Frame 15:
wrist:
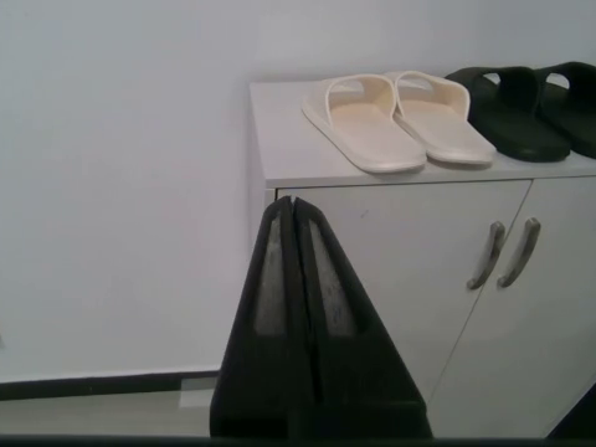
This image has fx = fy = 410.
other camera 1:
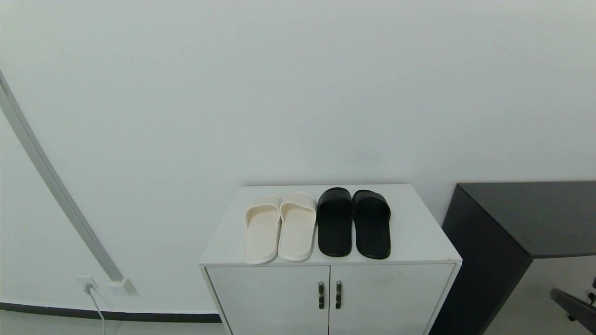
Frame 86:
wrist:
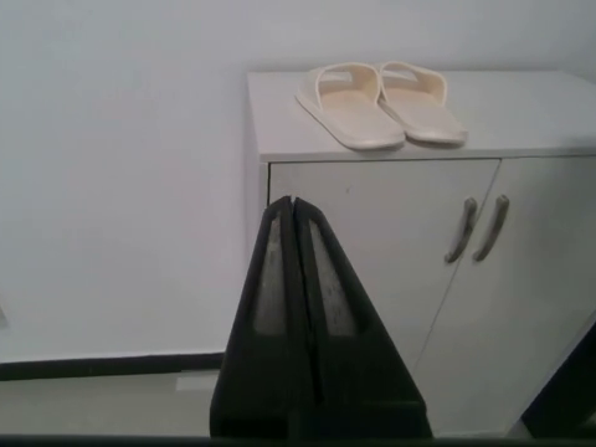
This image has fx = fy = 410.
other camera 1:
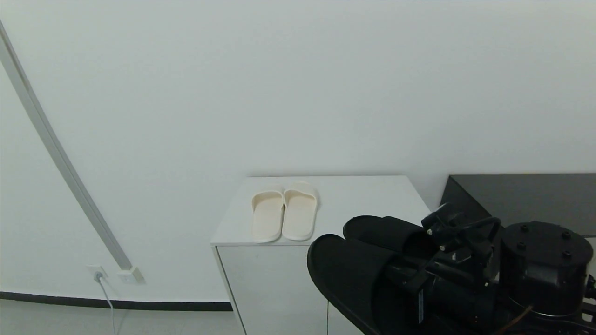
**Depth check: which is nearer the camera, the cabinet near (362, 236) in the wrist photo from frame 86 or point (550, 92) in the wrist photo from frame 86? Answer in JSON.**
{"estimate": "cabinet near (362, 236) in the wrist photo from frame 86"}

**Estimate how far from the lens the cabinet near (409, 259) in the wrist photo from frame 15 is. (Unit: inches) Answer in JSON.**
{"estimate_in": 15.6}

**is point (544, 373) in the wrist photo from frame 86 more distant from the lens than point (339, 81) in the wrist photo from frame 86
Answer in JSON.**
{"estimate": true}

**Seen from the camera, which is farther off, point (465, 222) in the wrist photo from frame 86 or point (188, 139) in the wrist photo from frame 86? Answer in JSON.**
{"estimate": "point (188, 139) in the wrist photo from frame 86"}

